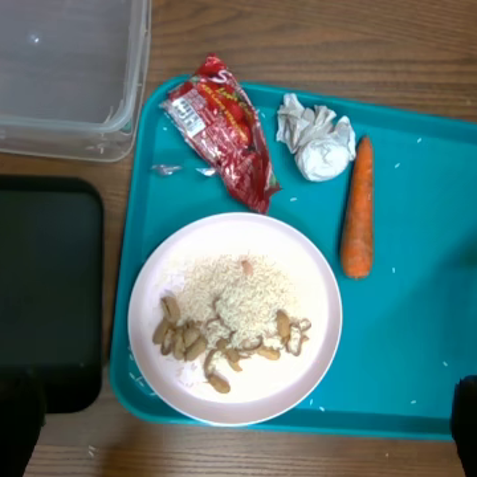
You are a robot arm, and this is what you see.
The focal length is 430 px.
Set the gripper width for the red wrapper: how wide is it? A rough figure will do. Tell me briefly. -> 2 inches wide.
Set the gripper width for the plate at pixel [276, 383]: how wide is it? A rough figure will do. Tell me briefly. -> 7 inches wide.
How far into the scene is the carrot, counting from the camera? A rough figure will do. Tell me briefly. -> Roughly 15 inches from the viewpoint.
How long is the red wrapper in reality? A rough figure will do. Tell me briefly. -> About 5 inches, I think.
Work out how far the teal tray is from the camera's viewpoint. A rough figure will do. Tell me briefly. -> Depth: 16 inches.
